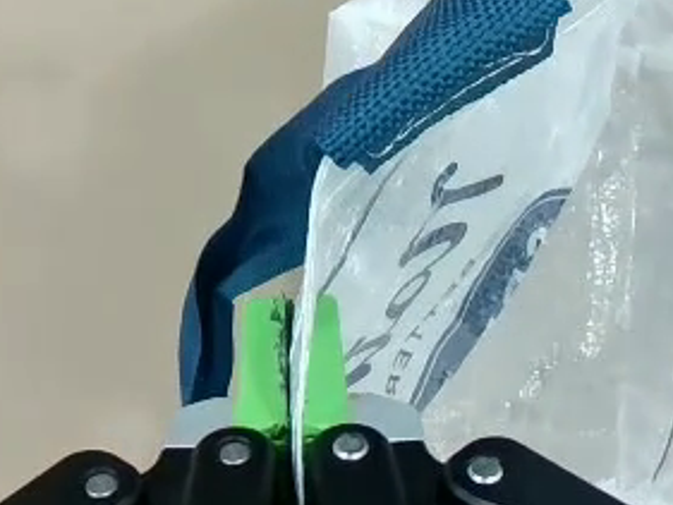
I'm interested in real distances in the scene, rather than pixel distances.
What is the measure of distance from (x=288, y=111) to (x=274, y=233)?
0.819ft

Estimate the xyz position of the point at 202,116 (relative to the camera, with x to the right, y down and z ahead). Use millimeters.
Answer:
(-60, -61, 382)

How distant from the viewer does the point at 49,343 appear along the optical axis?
377mm

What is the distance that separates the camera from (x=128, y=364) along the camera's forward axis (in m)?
0.387

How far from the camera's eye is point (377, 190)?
5.76 inches

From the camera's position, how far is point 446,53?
137 millimetres

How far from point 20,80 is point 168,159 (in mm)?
76

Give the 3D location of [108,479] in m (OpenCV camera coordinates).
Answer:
(-0.028, 0.029, 0.104)

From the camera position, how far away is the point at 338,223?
0.463 feet

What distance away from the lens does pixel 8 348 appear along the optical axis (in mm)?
373

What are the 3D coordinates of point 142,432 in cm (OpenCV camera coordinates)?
(-8.9, 8.5, 39.2)

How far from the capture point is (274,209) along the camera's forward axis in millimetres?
149

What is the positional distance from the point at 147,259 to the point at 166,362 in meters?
0.048

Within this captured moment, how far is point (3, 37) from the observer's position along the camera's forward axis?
0.356m

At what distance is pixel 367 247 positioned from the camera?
0.153 m

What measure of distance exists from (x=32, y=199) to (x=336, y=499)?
302 millimetres
